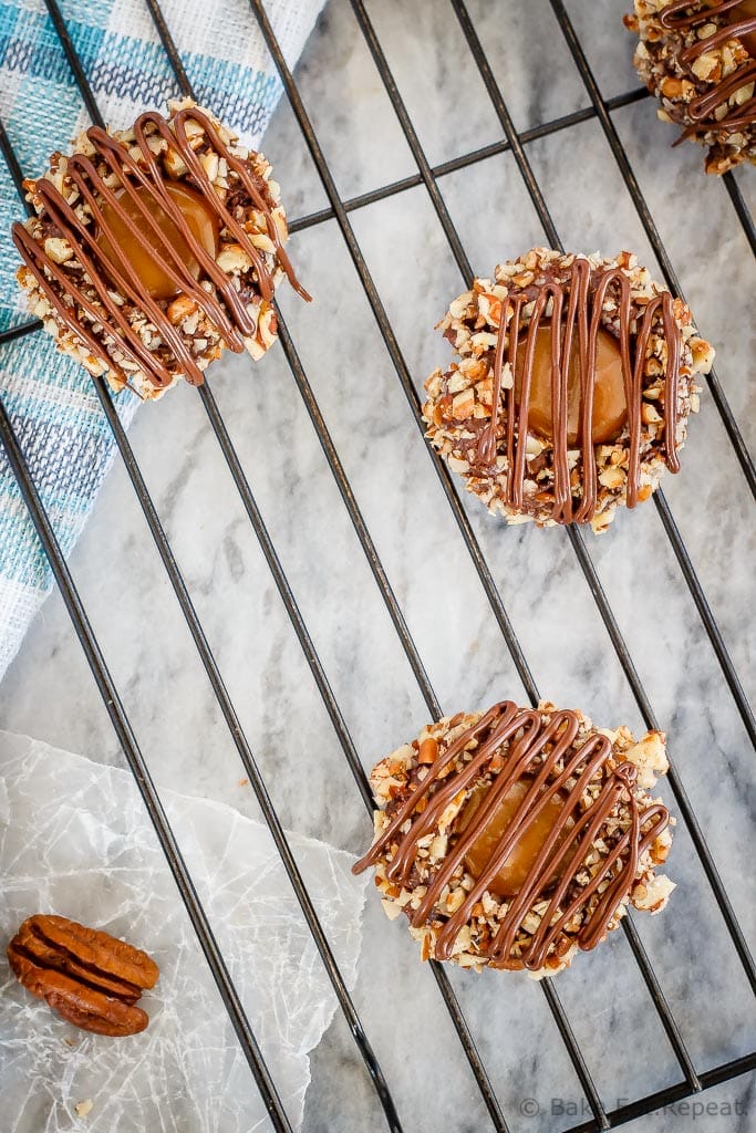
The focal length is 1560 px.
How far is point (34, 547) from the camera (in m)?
0.301
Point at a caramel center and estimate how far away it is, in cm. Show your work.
Position in the image: (149, 242)
Edge pixels: (100, 247), (217, 224)
Size in the image = √((217 − 100)² + (247 − 224)²) = 119 px
Real size ≈ 2.1 cm
Depth = focal length × real size / size in the image = 1560 × 2.1 / 119 = 27.5 cm
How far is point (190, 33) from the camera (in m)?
0.298
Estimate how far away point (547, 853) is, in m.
0.273
